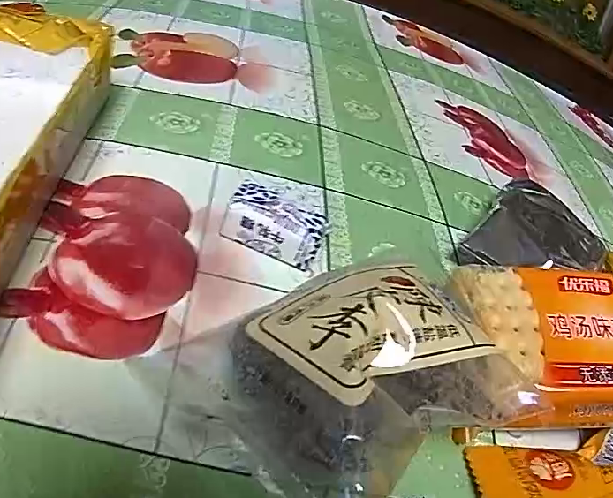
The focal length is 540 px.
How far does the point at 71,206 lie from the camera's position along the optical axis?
18.4 cm

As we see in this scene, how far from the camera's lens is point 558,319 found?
0.579ft

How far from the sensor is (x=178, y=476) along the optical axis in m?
0.12

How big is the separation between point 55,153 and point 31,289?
1.94 inches

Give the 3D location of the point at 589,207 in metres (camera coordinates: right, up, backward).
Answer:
(0.206, 0.039, -0.355)

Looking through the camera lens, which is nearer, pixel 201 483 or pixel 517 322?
pixel 201 483

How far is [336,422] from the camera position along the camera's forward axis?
11.8 centimetres

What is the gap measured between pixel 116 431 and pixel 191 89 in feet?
0.66

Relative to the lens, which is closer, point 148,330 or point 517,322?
point 148,330

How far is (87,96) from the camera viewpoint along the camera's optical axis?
0.20 m

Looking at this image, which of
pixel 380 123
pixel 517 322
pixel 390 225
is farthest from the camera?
pixel 380 123

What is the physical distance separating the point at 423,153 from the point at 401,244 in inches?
3.85

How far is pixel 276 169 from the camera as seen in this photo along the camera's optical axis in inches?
9.45

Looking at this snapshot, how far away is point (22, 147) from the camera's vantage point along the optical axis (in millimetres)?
199

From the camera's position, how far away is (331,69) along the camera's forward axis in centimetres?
36.0

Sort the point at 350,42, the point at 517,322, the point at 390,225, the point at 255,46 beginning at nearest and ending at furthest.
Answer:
the point at 517,322 < the point at 390,225 < the point at 255,46 < the point at 350,42

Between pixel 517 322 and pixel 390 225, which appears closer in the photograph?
pixel 517 322

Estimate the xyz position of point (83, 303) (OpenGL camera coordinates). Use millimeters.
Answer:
(-67, -15, -153)

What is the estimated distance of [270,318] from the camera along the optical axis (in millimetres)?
135

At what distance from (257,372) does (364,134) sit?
7.63 inches

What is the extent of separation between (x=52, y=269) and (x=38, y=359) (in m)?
0.04

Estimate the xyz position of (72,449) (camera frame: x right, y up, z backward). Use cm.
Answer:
(-5.7, -4.9, -11.9)

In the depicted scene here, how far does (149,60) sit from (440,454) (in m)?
0.26
